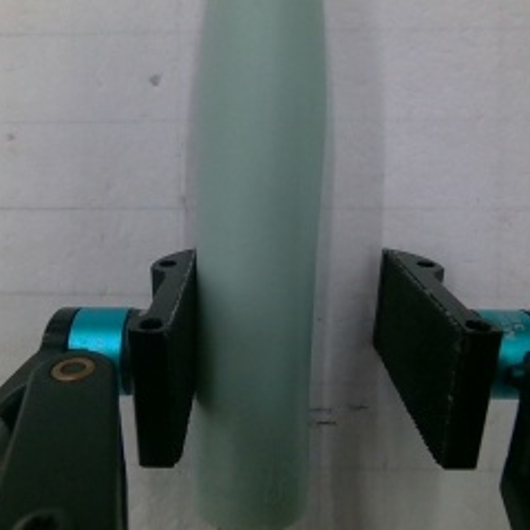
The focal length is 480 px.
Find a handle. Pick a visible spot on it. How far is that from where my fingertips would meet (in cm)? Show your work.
Where the fingertips would meet: at (286, 296), depth ≈ 11.4 cm
Handle: at (257, 166), depth ≈ 7.6 cm
Ahead = object depth − fingertip depth = 7.6 − 11.4 = -3.8 cm
Right of the fingertips ≈ -0.8 cm
Down from the fingertips ≈ -2.3 cm
Straight-line distance = √(ahead² + right² + down²) = √((-3.8)² + (-0.8)² + (-2.3)²) = 4.5 cm
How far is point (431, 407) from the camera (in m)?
0.074
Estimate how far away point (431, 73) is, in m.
0.107
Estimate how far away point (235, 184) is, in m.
0.076
